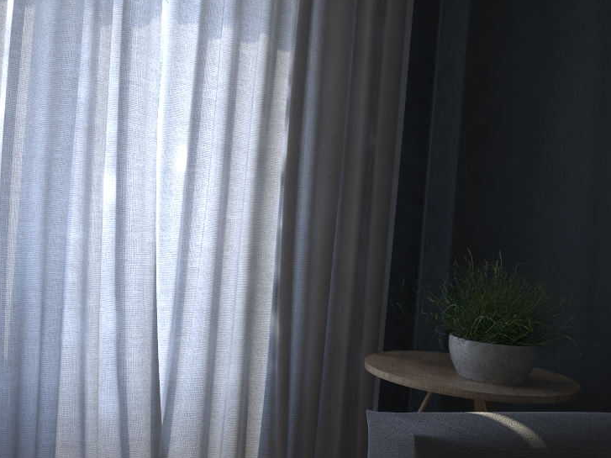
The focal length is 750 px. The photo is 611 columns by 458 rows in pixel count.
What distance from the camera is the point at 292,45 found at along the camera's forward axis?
8.59 feet

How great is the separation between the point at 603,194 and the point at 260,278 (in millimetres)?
1112

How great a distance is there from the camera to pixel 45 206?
7.38ft

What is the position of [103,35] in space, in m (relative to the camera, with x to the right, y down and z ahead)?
(-0.63, -0.60, 2.26)

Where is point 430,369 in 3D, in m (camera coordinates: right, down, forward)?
(0.35, 0.40, 2.14)

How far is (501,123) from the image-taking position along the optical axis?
270 cm

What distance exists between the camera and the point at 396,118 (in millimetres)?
2778

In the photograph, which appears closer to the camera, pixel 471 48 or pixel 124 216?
pixel 124 216

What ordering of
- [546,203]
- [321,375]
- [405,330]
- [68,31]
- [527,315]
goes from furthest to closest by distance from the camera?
[405,330] > [321,375] > [546,203] > [68,31] > [527,315]

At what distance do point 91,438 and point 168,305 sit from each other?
18.7 inches

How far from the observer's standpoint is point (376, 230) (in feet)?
9.00

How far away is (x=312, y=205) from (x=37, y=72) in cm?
103

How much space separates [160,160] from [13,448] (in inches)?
39.1

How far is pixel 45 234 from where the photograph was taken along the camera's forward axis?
7.36 ft

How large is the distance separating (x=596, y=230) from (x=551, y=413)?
0.74 meters

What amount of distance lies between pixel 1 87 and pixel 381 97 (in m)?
1.31

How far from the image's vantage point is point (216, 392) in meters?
2.50

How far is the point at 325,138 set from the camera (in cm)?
266

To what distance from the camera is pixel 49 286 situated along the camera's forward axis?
2229mm

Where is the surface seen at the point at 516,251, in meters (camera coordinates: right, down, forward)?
(0.72, 0.08, 2.59)

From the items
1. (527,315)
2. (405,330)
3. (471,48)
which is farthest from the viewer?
(405,330)

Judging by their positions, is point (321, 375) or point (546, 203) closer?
point (546, 203)

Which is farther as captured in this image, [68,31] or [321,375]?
[321,375]
